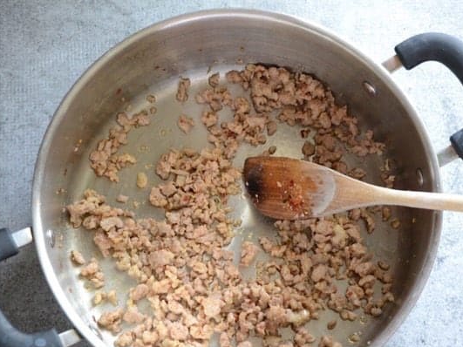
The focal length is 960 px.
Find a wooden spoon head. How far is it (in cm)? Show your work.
Location: (288, 187)
Opposite edges: (244, 177), (332, 197)
Size in the image = √((332 - 244)² + (197 - 177)²) = 90 px
Real size ≈ 6.6 cm
Depth = focal length × real size / size in the image = 960 × 6.6 / 90 = 70.4 cm
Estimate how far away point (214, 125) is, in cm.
75.1
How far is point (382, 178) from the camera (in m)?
0.74
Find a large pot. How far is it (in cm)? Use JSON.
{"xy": [162, 75], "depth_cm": 74.9}
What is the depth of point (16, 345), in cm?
61.3
